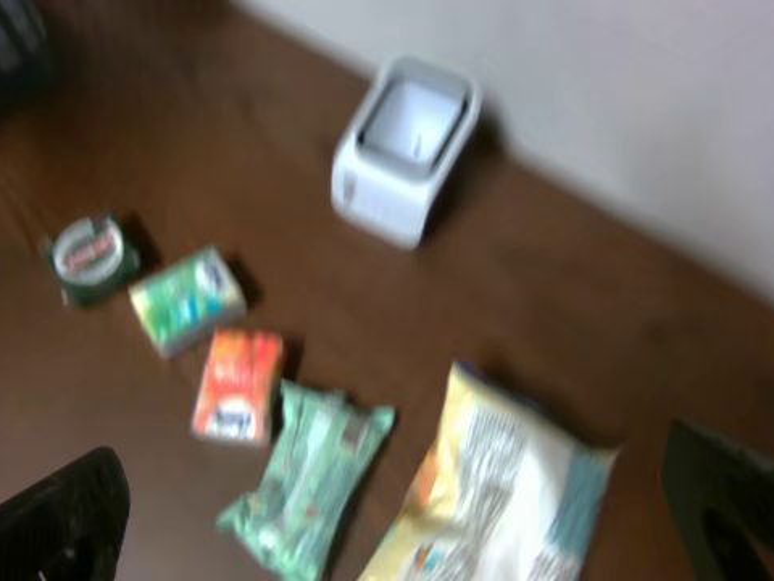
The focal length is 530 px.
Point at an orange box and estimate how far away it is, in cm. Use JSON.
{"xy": [245, 354], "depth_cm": 37.2}
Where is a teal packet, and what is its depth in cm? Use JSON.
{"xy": [281, 518], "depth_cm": 32.5}
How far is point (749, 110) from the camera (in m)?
0.337
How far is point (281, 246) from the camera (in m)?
0.447
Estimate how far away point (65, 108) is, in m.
0.518
